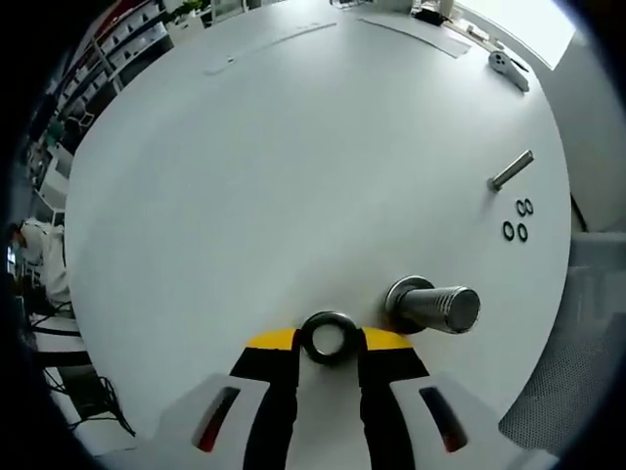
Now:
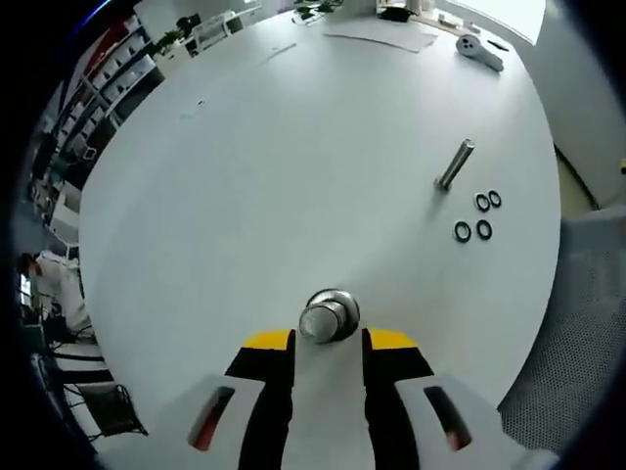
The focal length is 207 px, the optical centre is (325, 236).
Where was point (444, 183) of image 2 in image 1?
[497, 184]
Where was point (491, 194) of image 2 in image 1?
[526, 201]
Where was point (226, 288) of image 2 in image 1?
[269, 266]
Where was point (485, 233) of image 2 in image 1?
[523, 235]
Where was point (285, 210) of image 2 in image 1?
[351, 180]
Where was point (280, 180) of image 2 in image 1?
[342, 147]
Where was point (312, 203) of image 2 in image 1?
[382, 177]
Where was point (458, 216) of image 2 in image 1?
[503, 216]
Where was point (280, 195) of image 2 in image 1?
[344, 163]
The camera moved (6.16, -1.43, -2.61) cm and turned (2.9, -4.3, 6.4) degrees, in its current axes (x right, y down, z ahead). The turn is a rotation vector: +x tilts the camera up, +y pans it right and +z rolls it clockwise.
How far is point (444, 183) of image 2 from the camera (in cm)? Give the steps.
In image 1: (497, 184)
Lens distortion: too large to triangulate
Depth by eye ~ 15.8 cm
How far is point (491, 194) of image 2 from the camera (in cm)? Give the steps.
In image 1: (526, 201)
Lens distortion: too large to triangulate
Depth by eye ~ 15.8 cm
